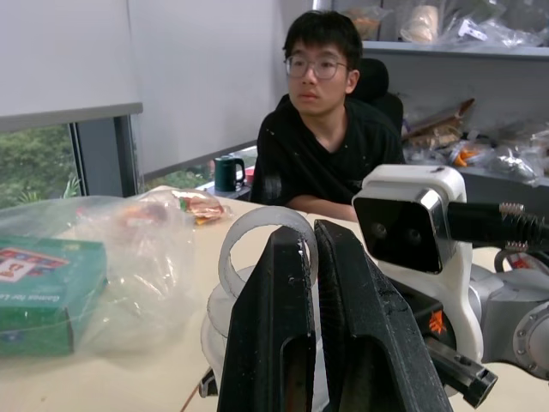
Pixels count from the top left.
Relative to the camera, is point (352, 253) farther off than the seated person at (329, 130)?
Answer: no
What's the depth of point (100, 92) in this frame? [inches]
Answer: 32.8 inches
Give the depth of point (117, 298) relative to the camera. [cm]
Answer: 40.7 centimetres
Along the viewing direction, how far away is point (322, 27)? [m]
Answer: 0.800 metres
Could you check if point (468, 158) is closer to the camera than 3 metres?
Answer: yes
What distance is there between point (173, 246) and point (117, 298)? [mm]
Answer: 88 millimetres
